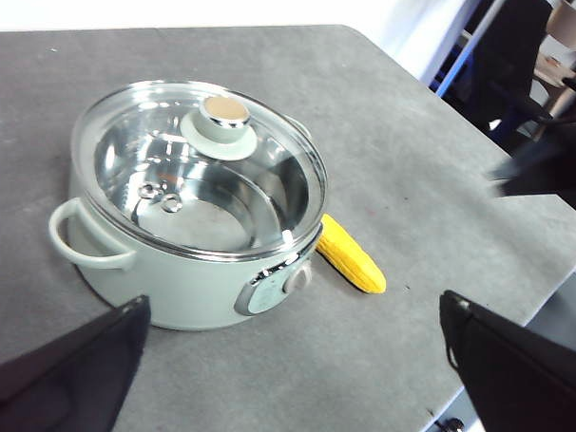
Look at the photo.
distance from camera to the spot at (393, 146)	804 mm
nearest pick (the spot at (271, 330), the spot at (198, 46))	the spot at (271, 330)
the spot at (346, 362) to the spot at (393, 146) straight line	462 mm
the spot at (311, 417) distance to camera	416 mm
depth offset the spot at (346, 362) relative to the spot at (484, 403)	361 mm
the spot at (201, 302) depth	372 mm
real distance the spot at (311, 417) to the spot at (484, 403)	343 mm
